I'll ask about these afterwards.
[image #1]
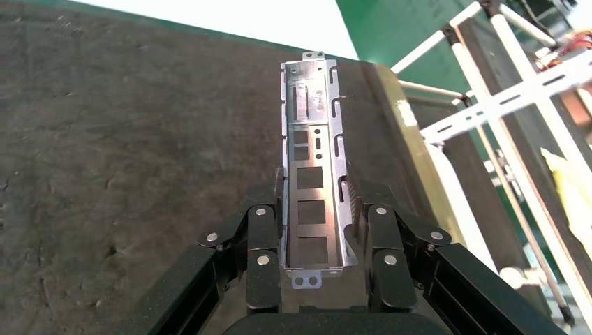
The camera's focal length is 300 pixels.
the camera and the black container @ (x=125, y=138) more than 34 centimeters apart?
No.
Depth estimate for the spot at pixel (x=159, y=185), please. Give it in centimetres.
18.6 centimeters.
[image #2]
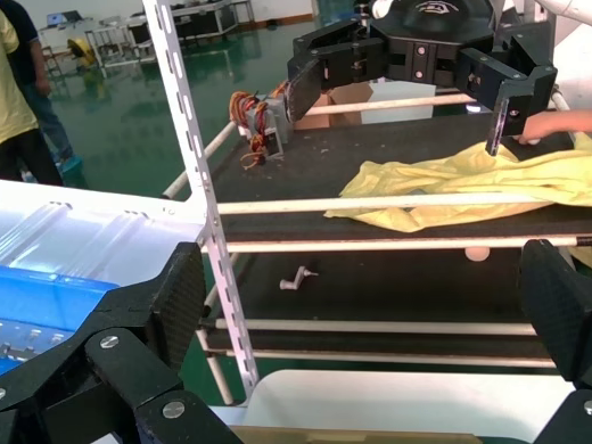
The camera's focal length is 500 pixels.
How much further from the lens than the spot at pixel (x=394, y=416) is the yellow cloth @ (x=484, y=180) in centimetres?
37.8 centimeters.
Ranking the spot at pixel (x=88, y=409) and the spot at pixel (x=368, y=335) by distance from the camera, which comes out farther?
The spot at pixel (x=368, y=335).
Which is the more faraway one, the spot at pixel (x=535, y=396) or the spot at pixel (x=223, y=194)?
The spot at pixel (x=223, y=194).
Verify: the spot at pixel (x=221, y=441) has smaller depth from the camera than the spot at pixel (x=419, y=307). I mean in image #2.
Yes.
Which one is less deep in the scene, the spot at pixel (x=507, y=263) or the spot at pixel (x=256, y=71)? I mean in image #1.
The spot at pixel (x=256, y=71).
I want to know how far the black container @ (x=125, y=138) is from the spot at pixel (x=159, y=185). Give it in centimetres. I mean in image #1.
3.5 centimeters.
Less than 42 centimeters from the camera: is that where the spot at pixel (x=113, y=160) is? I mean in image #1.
Yes.
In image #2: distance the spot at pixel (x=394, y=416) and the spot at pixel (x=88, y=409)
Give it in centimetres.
67.0 centimeters.
